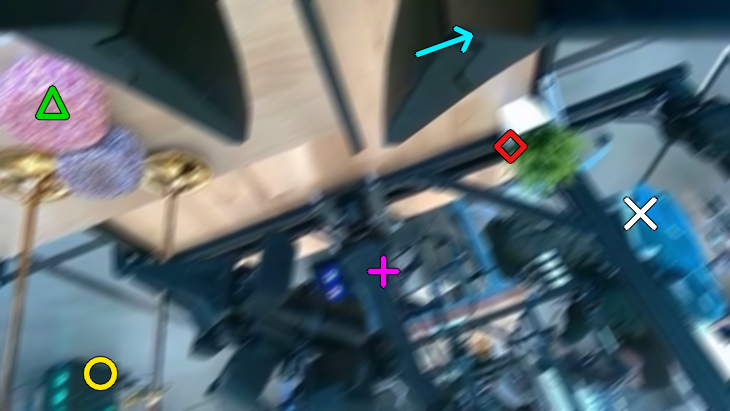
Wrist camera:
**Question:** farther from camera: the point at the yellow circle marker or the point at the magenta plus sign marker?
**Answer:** The point at the yellow circle marker.

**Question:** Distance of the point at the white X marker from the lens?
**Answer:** 226 cm.

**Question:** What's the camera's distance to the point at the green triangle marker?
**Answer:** 26 cm.

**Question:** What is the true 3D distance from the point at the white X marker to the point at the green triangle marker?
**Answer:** 258 cm.

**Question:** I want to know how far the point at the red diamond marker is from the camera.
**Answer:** 70 cm.

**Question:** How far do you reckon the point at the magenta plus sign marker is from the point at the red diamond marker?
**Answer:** 29 cm.

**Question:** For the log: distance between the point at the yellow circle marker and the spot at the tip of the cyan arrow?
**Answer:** 405 cm.

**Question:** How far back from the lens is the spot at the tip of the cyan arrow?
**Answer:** 6 cm.

